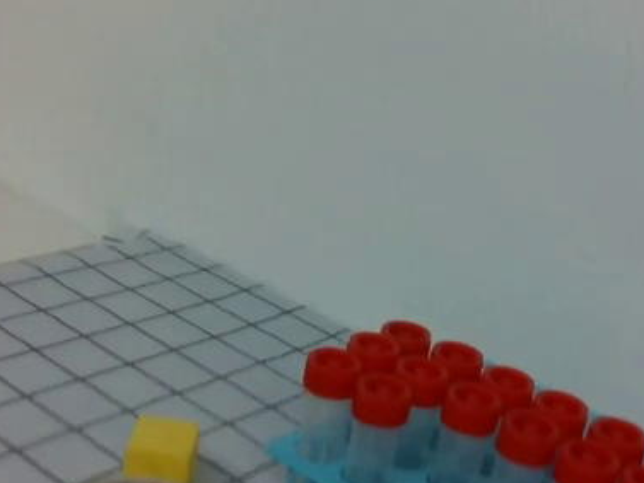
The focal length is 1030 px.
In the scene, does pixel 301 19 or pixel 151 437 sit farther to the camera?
pixel 301 19

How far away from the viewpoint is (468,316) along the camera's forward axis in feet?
2.26

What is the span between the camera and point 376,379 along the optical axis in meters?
0.48

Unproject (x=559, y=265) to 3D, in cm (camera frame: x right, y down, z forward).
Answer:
(14.8, 1.5, 64.0)

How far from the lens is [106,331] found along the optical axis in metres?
0.68

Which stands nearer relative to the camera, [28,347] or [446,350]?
[446,350]

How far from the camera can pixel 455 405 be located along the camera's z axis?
0.47 meters

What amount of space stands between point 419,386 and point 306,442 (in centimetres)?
6.5

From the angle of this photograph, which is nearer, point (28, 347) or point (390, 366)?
point (390, 366)

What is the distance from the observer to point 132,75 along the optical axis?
833 mm

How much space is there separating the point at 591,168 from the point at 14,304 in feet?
1.26

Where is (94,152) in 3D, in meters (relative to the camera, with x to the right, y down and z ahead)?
(-0.190, -0.074, 0.880)

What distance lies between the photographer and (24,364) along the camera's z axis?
2.064 feet

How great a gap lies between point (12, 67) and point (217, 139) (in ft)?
0.81

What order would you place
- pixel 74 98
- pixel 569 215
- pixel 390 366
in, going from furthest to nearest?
pixel 74 98 → pixel 569 215 → pixel 390 366

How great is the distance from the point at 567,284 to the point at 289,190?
223 millimetres

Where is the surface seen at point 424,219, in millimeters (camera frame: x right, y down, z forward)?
(69, -15, 693)

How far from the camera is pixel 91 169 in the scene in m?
0.89

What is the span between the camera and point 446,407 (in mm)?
477

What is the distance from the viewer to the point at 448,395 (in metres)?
0.48

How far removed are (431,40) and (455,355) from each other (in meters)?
0.24

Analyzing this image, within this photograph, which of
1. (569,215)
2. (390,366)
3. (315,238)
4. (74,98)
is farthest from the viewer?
(74,98)

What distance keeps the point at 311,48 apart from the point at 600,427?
0.36 meters
